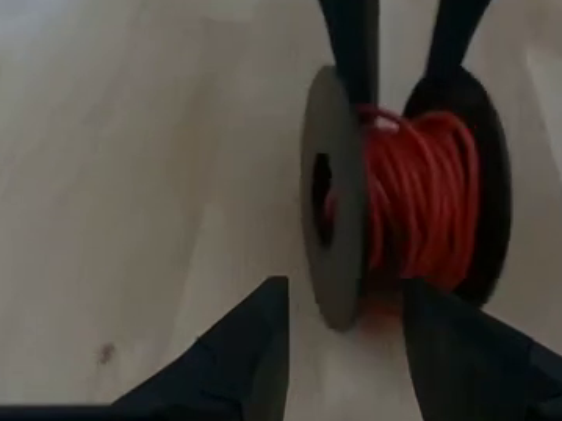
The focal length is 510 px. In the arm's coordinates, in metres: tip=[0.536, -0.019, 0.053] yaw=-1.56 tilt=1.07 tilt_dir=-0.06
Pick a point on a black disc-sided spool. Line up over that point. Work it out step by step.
Black disc-sided spool: at (453, 93)
Going straight down, the gripper lands at: (324, 373)
Error right in the picture ~ 0.029 m
Error up in the picture ~ 0.054 m
Picture right, in the arm's axes = (cos(yaw), sin(yaw)) = (cos(-1.56), sin(-1.56)) = (0.011, -1.000)
Picture up, in the arm's axes = (-sin(yaw), cos(yaw)) = (1.000, 0.011)
Move = error right * picture right + error up * picture up = 0.029 * (0.011, -1.000) + 0.054 * (1.000, 0.011) = (0.054, -0.028) m
Target = tip + move = (0.536, -0.019) + (0.054, -0.028) = (0.590, -0.047) m
Distance to move = sqrt(0.054**2 + (-0.028)**2) = 0.061 m
Already lined up (within 0.02 m)? 0.061 >= 0.02, so no
